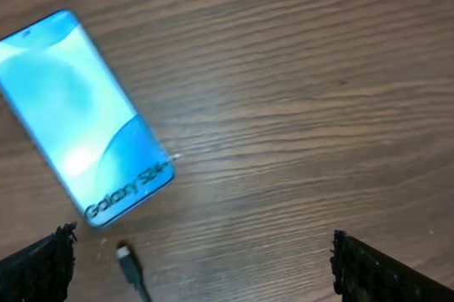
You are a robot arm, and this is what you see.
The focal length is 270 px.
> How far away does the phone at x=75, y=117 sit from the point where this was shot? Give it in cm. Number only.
20.3
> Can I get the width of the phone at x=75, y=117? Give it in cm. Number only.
7.3
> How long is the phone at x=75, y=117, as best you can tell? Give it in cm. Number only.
15.6
